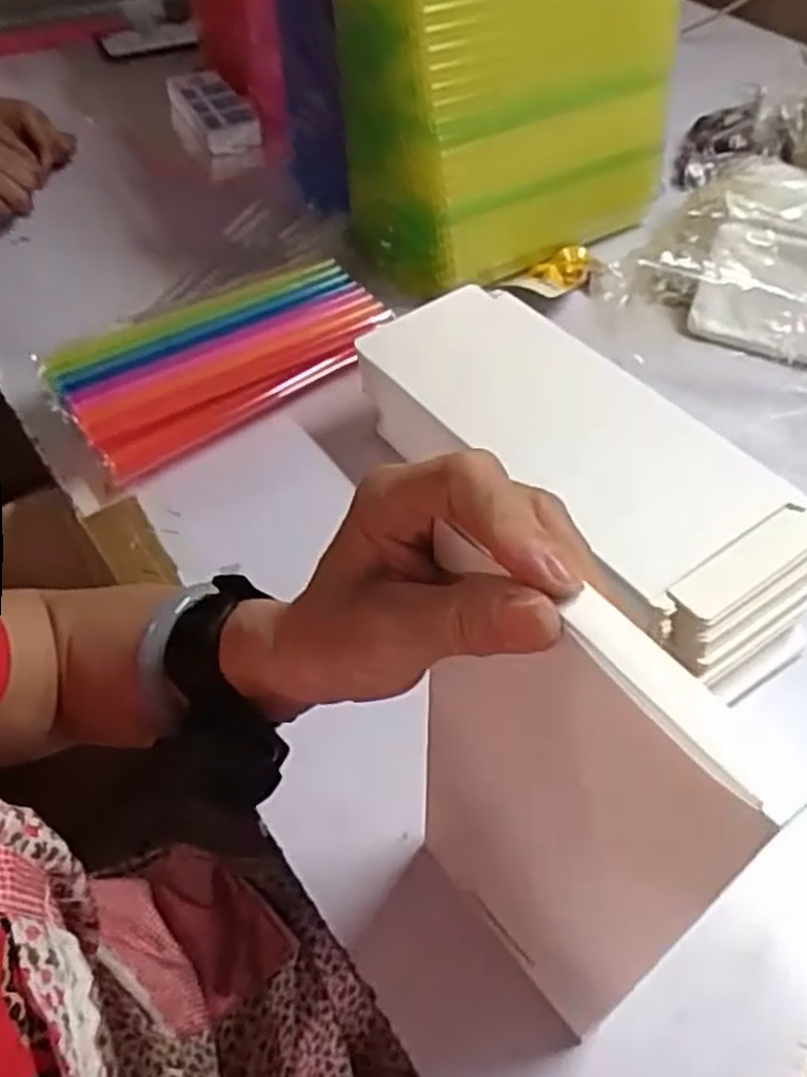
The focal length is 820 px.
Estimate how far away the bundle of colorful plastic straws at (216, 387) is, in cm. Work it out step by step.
Endpoints: (76, 431), (359, 284)
Physical size ≈ 26.4 cm
Apparent size = sqrt((359 - 76)^2 + (431 - 284)^2) = 319 px
Distance = focal length * physical size / apparent size = 820 * 26.4 / 319 = 67.9 cm
